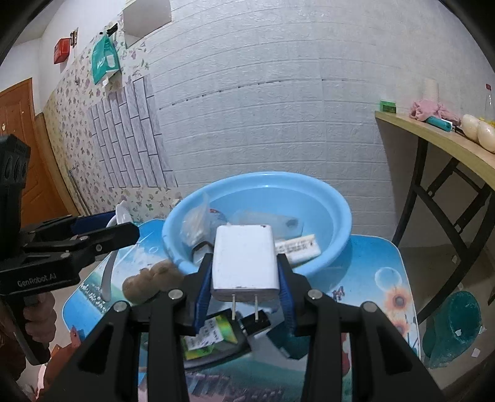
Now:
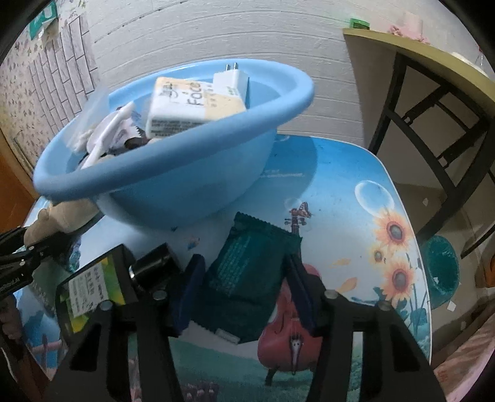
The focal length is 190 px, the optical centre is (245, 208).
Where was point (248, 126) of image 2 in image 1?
[322, 266]
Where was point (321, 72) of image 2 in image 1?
[358, 157]
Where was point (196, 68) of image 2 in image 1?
[269, 177]
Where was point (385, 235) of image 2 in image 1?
[391, 304]
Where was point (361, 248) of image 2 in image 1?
hidden
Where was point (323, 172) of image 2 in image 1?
[355, 264]
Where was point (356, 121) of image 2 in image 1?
[389, 197]
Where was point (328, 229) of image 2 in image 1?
[354, 302]
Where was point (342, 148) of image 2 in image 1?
[371, 242]
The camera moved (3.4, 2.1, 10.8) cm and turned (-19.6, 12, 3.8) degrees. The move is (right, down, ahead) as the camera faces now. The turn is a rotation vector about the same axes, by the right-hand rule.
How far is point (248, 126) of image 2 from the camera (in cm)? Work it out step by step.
Same point in image 1: (322, 266)
Lens distortion: too large to triangulate
Depth ≈ 6.4 cm
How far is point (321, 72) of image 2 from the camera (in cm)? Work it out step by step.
Same point in image 1: (358, 157)
Lens distortion: too large to triangulate
Depth ≈ 46.9 cm
